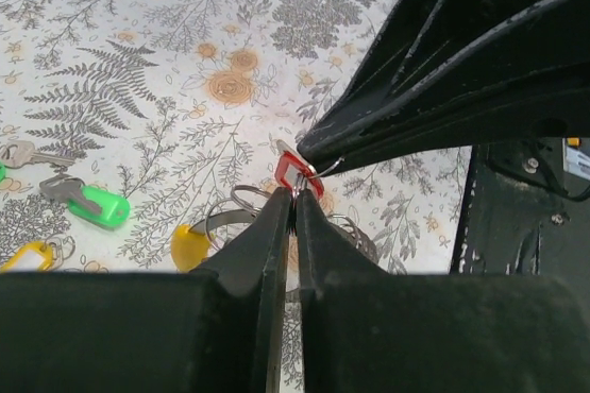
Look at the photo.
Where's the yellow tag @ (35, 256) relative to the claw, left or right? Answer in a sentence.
In the photo, the yellow tag @ (35, 256) is found to the left of the gripper.
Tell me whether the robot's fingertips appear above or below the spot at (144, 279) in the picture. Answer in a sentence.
In the picture, the robot's fingertips are above the spot at (144, 279).
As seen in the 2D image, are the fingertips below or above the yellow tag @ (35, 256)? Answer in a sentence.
In the 2D image, the fingertips are above the yellow tag @ (35, 256).
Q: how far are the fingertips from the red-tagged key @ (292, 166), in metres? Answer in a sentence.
The red-tagged key @ (292, 166) is located 0.011 metres from the end effector's fingertips.
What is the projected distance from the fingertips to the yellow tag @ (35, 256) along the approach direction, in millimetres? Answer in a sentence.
The yellow tag @ (35, 256) lies ahead of the gripper tips, along the gripper axis, by 31 millimetres.
